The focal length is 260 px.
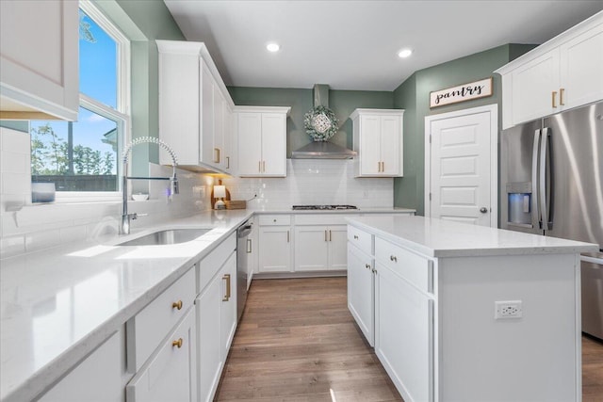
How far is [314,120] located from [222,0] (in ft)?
6.18

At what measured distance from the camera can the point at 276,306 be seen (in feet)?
8.65

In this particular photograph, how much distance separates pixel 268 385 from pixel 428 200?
2912mm

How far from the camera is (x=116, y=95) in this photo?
1896 mm

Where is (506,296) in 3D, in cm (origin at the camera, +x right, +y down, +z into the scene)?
(87, 40, 109)

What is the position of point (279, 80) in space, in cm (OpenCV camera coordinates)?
(-33, -177, 376)

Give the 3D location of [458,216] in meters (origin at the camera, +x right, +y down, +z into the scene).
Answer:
(1.95, 0.19, 3.19)

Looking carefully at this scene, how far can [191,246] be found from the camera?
116 cm

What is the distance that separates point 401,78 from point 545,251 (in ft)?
11.1

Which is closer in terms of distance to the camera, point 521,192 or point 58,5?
point 58,5

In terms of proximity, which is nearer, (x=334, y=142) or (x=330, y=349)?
(x=330, y=349)

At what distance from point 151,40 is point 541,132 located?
11.0 feet

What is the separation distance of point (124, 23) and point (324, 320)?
279 centimetres

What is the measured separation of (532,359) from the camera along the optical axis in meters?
1.09

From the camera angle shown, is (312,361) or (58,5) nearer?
(58,5)

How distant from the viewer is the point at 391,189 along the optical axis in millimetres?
4219

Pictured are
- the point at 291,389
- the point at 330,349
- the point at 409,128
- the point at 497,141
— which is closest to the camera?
the point at 291,389

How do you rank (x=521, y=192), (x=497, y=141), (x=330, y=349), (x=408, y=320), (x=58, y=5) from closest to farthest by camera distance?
1. (x=58, y=5)
2. (x=408, y=320)
3. (x=330, y=349)
4. (x=521, y=192)
5. (x=497, y=141)

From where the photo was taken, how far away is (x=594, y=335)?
76.4 inches

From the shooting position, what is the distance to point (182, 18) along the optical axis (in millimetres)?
2438

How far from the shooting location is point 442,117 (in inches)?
131

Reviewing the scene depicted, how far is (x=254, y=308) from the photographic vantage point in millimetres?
2594

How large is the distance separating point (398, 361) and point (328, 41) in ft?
9.92
